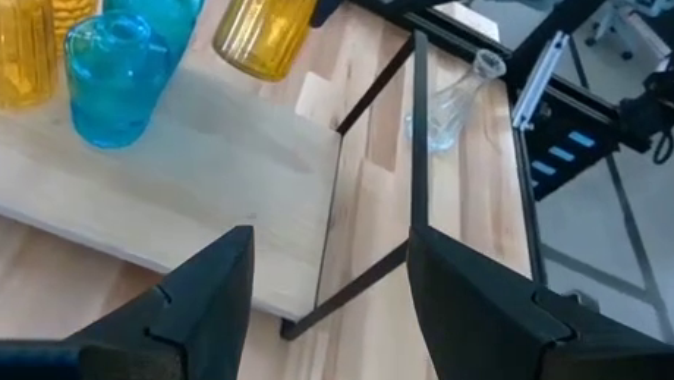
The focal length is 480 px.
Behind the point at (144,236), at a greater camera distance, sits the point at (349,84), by twenty-eight centimetres.
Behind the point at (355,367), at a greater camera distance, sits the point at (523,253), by eighteen centimetres.
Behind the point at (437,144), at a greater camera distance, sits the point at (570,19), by ten centimetres.
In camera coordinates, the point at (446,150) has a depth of sixty-two centimetres.
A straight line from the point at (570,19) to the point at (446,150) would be twenty-nine centimetres long.
